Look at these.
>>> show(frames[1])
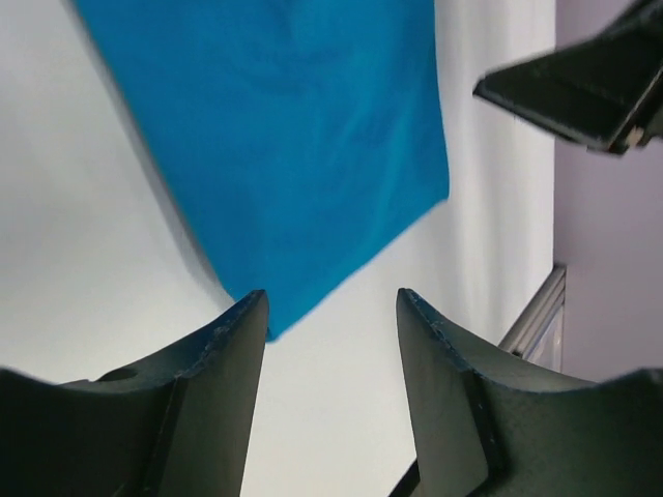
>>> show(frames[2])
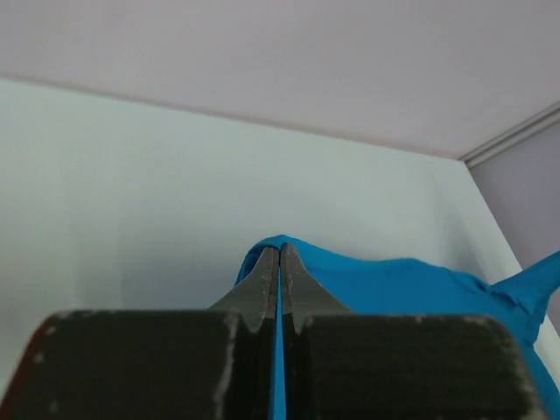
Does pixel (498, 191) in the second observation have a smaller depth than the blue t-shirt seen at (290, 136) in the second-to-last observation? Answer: No.
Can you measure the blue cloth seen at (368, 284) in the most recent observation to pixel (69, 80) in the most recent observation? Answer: 32.3 cm.
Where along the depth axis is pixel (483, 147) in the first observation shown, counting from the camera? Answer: 42.3 cm.
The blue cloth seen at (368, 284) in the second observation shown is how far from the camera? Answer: 36.0 cm.
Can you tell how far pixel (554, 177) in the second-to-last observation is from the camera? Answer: 64.0 cm.
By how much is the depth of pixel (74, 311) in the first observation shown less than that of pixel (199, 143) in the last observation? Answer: 13.5 cm.
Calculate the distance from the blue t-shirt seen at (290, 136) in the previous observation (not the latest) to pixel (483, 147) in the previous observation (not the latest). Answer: 26.5 cm.
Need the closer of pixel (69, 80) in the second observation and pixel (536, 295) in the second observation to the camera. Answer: Pixel (69, 80) in the second observation.
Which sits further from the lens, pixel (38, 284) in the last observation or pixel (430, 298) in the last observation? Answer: Pixel (430, 298) in the last observation.
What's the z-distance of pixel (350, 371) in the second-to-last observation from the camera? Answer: 31.5 cm.
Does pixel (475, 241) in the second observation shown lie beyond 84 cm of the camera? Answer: No.
